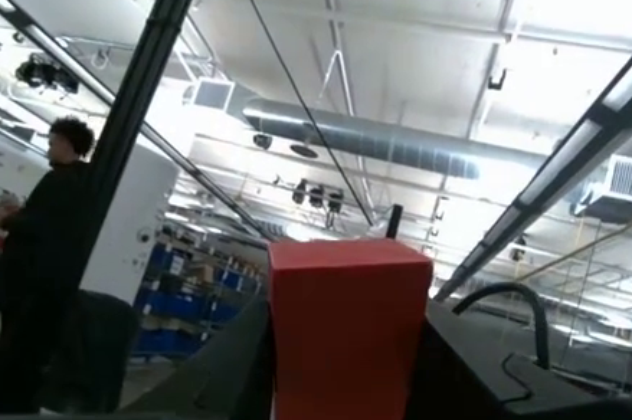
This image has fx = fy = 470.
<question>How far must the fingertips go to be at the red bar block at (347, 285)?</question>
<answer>Around 2.4cm to the red bar block at (347, 285).</answer>
